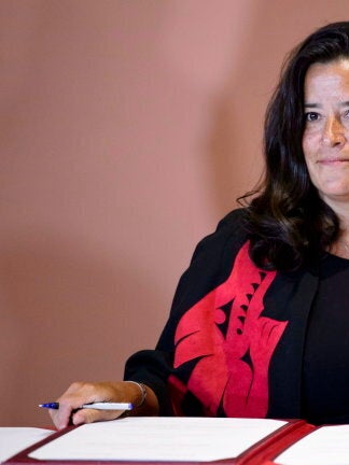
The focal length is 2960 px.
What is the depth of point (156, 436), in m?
3.644
